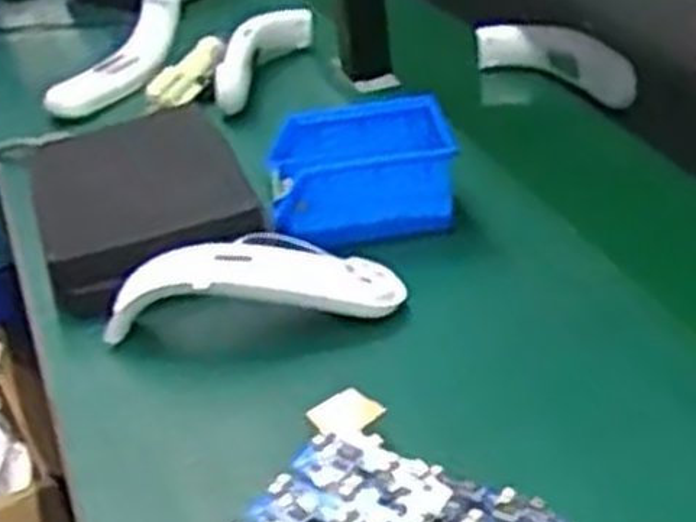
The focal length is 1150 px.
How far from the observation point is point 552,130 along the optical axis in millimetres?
1067

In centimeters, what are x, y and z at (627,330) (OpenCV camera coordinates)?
(16.4, 4.1, 66.7)

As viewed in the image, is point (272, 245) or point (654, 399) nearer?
point (654, 399)

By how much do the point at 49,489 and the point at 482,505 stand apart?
27.54 inches

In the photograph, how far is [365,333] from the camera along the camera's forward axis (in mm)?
776

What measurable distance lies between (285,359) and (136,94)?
49.6 cm

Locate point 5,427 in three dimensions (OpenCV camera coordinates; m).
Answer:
(-0.391, 0.191, 1.344)

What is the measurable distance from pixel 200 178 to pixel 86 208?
0.370 ft

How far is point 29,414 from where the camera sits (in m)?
1.380

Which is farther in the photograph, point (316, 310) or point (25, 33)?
point (25, 33)

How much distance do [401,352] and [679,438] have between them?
0.208m

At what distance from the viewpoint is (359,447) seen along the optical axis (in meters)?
0.629

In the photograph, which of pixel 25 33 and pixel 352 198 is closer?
pixel 352 198

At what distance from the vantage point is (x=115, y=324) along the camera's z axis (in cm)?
79.3

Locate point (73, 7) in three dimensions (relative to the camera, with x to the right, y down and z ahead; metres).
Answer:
(-0.352, -0.325, 1.524)

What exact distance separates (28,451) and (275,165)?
0.561 m

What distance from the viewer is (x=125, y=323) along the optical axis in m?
0.792

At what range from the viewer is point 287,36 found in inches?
47.48

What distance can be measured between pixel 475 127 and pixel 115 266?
1.632ft

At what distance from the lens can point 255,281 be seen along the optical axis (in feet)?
2.610

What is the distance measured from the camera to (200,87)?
3.838 ft

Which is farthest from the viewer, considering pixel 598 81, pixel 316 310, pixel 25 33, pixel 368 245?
pixel 25 33

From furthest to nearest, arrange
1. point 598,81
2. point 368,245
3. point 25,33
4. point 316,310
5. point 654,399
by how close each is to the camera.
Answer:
point 25,33 → point 598,81 → point 368,245 → point 316,310 → point 654,399
